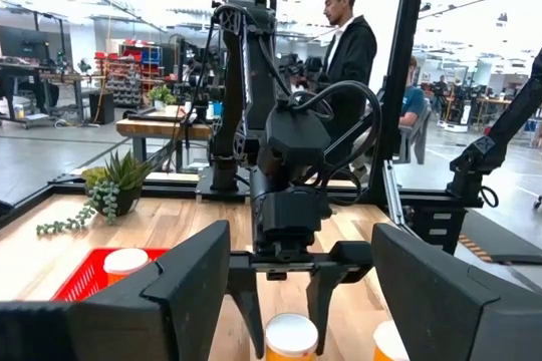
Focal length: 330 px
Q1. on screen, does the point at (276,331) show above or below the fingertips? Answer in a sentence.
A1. The point at (276,331) appears below the fingertips in the shot.

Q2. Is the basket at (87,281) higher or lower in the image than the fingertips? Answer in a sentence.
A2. In the image, the basket at (87,281) appears lower than the fingertips.

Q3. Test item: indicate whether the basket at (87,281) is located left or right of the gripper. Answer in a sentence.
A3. The side of the gripper that the basket at (87,281) is on is the left.

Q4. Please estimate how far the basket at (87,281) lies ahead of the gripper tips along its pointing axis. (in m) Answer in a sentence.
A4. Measured along the approach axis, the fingertips are short of the basket at (87,281) by 0.205 meters.

